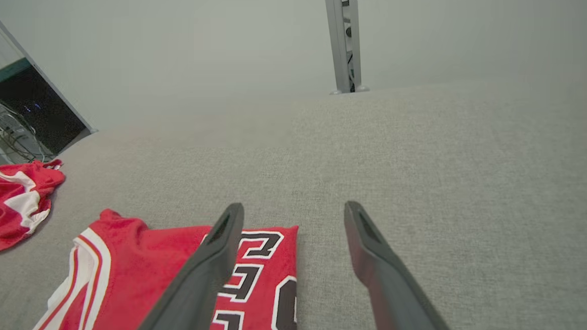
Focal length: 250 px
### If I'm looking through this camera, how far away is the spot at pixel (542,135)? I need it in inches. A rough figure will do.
10 inches

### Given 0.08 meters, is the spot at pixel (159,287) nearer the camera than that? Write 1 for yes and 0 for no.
0

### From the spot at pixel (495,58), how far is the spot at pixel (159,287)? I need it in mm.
762 millimeters

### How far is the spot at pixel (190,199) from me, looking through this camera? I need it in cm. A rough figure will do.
29 centimeters

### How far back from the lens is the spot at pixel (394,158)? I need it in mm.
263 millimeters

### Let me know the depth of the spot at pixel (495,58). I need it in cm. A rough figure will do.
57 centimeters

